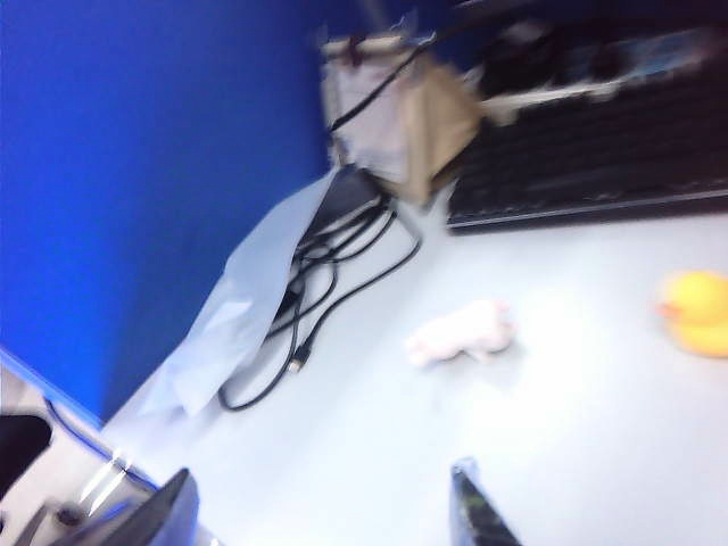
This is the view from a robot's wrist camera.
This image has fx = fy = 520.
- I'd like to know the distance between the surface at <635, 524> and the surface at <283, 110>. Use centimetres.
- 50.2 centimetres
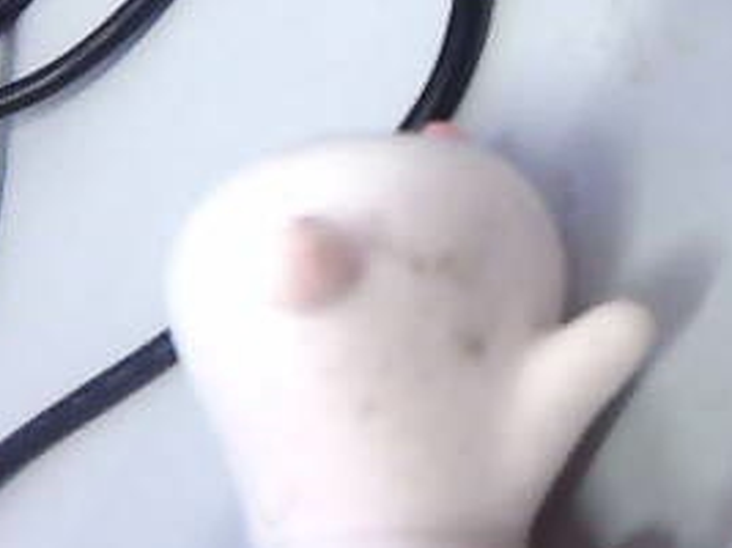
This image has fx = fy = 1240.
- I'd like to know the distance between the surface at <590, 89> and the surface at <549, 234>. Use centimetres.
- 2.6 centimetres
